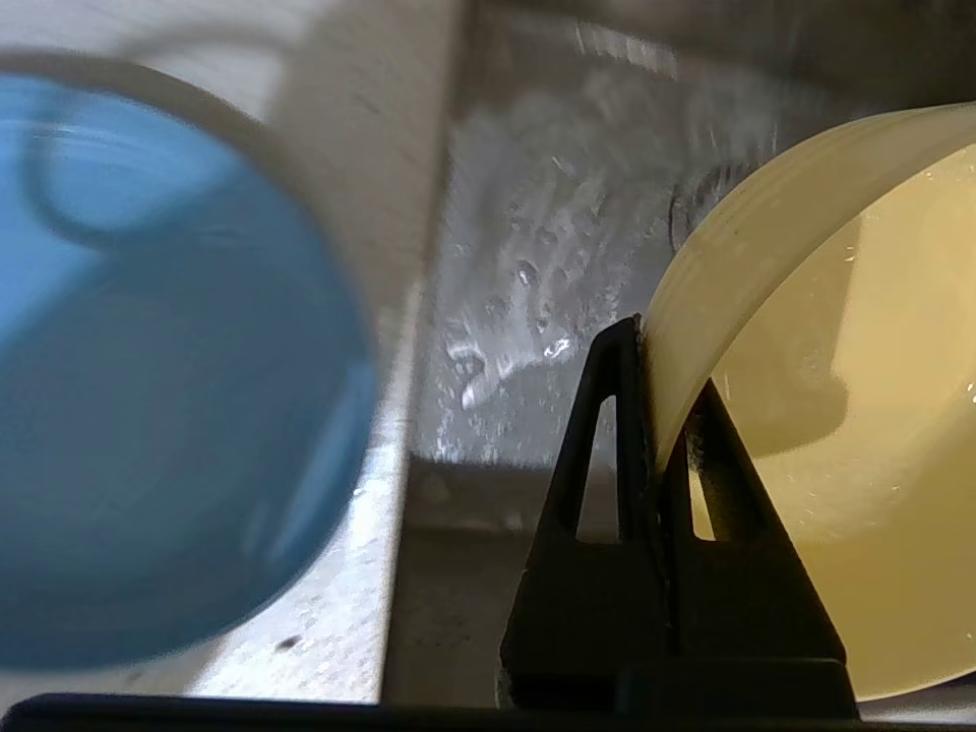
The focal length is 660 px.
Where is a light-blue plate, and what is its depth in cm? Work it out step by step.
Pixel: (116, 367)
Edges: (150, 106), (150, 658)
Span in pixels = 658 - 106 = 552 px
True span ≈ 20.5 cm
Distance from the camera = focal length · true span / span in pixels = 660 · 20.5 / 552 = 24.5 cm
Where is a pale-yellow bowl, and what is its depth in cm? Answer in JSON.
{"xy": [952, 386], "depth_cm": 16.7}
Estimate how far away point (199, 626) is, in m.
0.26
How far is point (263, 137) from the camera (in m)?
0.24
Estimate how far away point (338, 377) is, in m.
0.26
